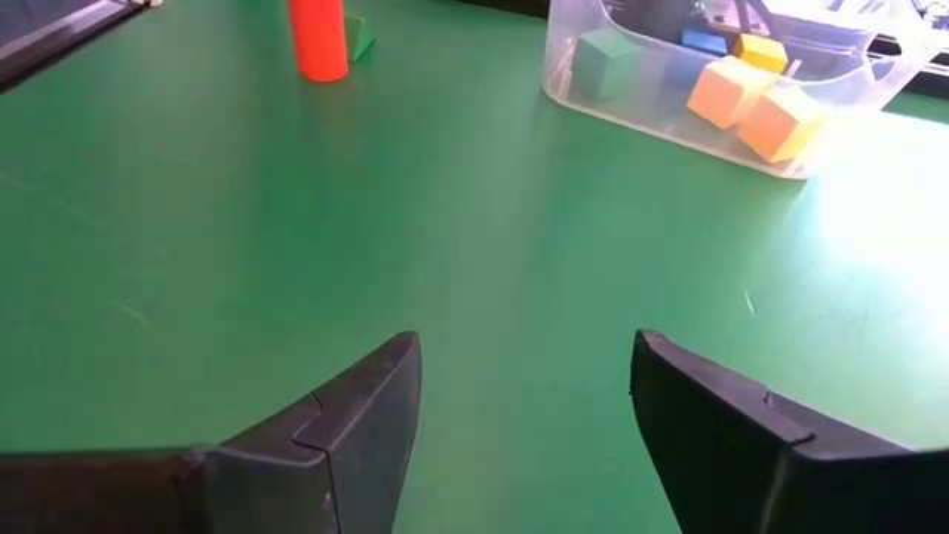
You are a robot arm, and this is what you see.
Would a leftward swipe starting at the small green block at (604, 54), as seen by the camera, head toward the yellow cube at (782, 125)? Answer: No
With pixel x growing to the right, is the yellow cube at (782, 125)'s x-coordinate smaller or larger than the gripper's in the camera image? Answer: Larger
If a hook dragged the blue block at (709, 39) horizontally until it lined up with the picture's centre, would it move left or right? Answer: Left
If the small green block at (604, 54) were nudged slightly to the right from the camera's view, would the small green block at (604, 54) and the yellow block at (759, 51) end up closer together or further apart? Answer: Closer together
